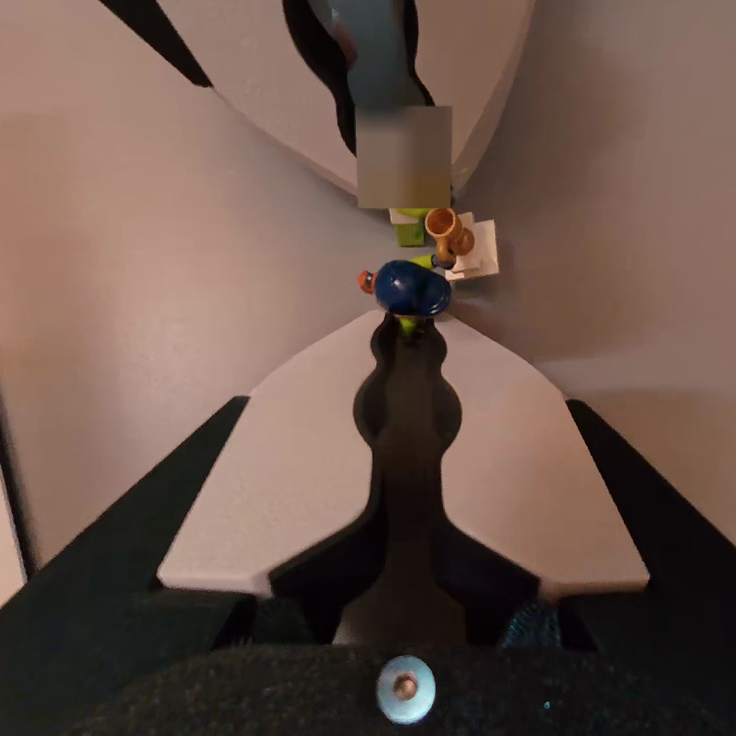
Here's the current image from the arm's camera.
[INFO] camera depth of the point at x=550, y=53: 6.2 inches
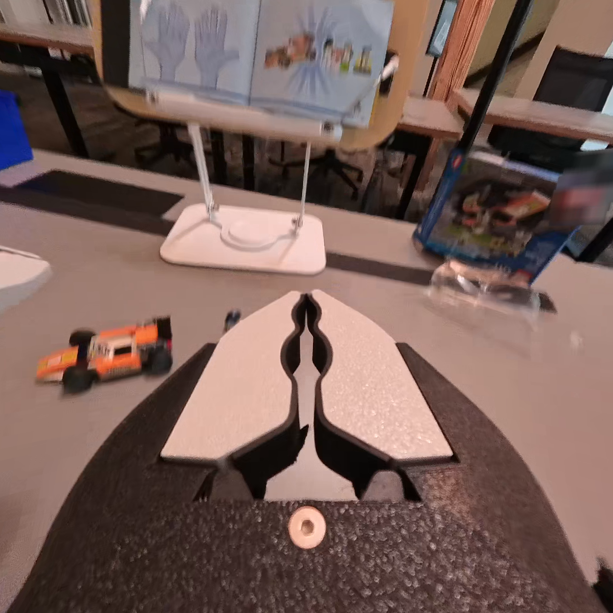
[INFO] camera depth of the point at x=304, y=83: 12.3 inches
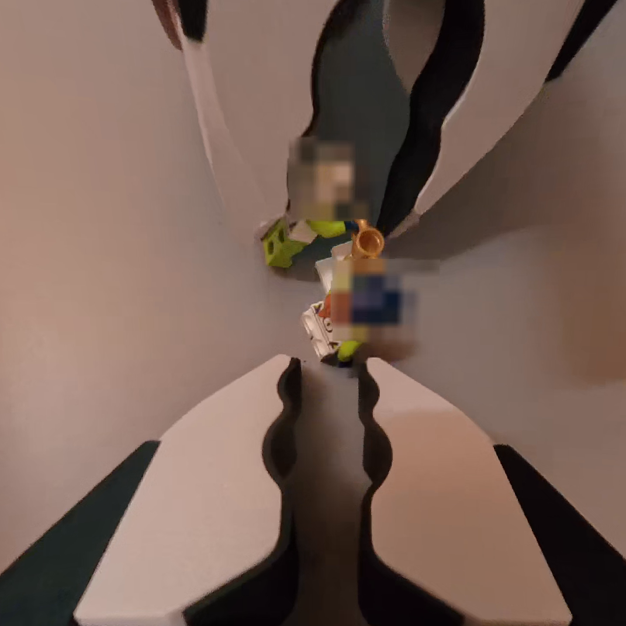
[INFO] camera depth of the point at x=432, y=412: 4.0 inches
